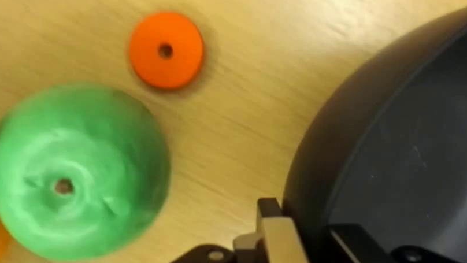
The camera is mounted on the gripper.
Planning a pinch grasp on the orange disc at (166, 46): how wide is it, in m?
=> 0.037 meters
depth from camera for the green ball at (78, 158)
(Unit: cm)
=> 15.8 centimeters
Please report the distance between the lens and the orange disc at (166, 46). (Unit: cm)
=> 21.2 centimeters
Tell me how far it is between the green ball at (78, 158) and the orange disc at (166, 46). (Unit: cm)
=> 8.3 centimeters
